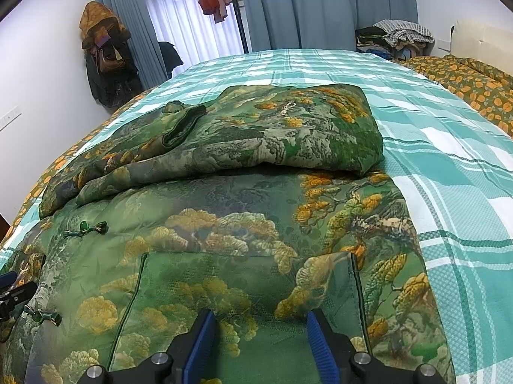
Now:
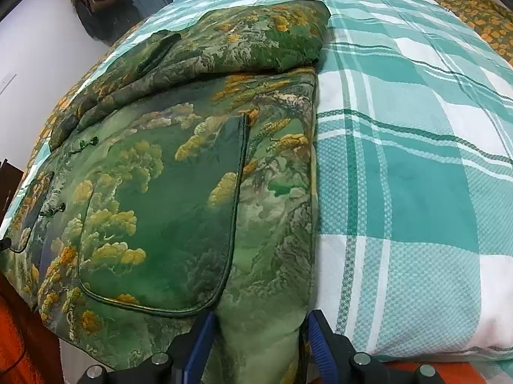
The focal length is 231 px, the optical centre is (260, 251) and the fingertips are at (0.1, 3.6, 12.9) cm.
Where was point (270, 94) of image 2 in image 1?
[370, 222]
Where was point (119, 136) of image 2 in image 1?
[152, 237]
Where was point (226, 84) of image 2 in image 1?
[305, 189]
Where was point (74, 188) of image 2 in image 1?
[79, 300]
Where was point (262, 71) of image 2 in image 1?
[339, 173]
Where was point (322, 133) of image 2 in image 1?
[428, 261]
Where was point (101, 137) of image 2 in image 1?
[113, 225]
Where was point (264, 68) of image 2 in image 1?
[345, 169]
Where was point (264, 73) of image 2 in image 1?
[342, 177]
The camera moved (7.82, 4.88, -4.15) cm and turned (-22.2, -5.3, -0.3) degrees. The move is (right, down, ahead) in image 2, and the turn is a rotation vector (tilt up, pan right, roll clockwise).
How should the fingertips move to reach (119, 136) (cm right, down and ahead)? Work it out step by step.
Same point in image 1: (152, 237)
Lens distortion: too large to triangulate
Depth ≈ 17.6 cm
Right of the camera ≈ -13.9 cm
Down from the camera ≈ -11.4 cm
Offset = (right, down, depth) − fingertips = (-13.9, -11.4, 17.6) − (0.1, 3.6, 12.9) = (-14.0, -15.0, 4.7) cm
Would the fingertips close on that exact spot? no
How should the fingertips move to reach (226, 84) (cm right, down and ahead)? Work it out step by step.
Same point in image 1: (305, 189)
Lens distortion: too large to triangulate
Depth ≈ 16.9 cm
Right of the camera ≈ -3.1 cm
Down from the camera ≈ -15.4 cm
Offset = (right, down, depth) − fingertips = (-3.1, -15.4, 16.9) − (0.1, 3.6, 12.9) = (-3.2, -19.0, 4.0) cm
Would the fingertips close on that exact spot? no
